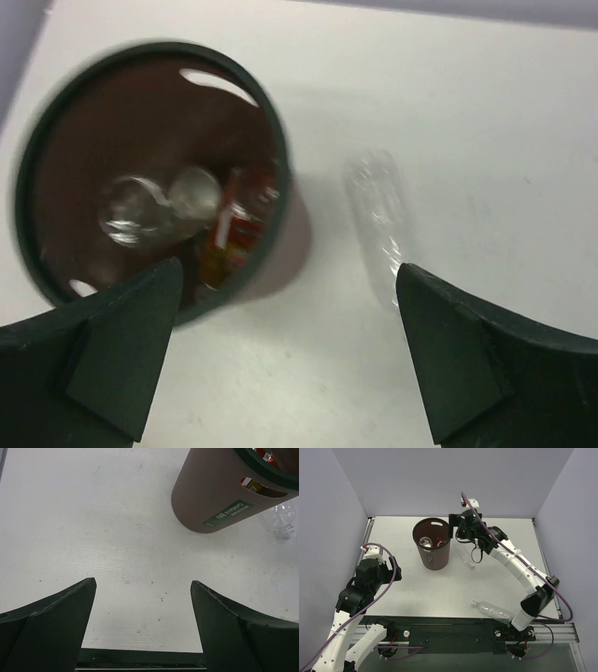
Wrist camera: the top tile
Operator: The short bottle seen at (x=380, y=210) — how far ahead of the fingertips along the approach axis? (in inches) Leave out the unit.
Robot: 8.5
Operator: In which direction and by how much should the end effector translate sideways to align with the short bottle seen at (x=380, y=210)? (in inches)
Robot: right by 4.0
